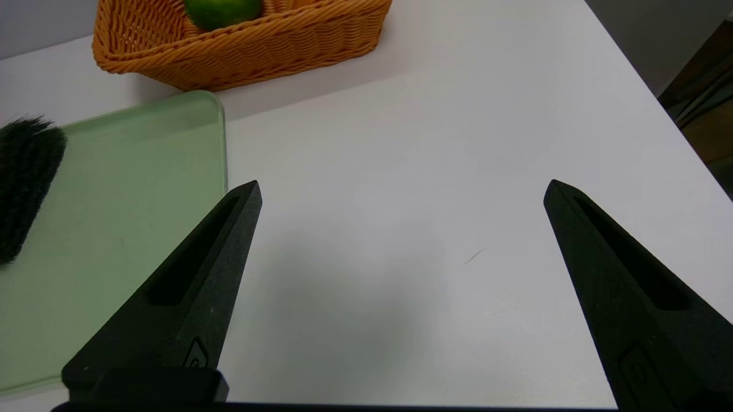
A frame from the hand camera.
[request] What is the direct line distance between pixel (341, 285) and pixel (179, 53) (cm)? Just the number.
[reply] 24
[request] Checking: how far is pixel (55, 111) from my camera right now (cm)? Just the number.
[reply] 43
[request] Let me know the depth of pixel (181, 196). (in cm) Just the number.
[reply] 35
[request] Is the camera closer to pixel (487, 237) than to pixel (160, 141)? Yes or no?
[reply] Yes.
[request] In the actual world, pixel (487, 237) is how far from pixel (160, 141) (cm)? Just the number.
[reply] 34
